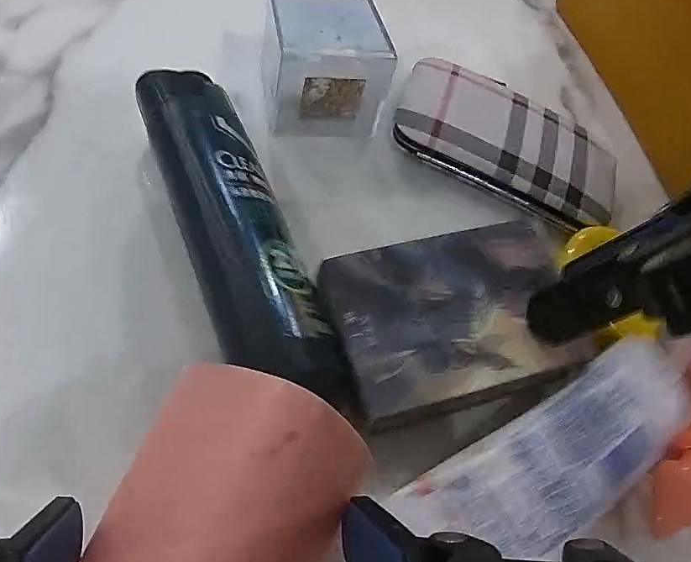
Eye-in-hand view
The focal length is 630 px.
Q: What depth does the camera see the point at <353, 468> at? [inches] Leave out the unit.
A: 5.0
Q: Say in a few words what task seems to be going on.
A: Handling small items on a table
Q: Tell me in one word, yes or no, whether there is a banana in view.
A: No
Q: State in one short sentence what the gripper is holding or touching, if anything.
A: The gripper seems to be holding a pink cylindrical object.
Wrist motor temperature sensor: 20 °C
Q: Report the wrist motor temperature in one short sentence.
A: The wrist motor temperature is 20 °C.
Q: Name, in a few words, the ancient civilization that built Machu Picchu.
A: The Inca civilization
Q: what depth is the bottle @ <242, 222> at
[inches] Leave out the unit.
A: 8.0
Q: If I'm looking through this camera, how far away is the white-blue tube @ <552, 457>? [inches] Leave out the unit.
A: 7.0
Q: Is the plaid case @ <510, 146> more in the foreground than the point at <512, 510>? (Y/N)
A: N
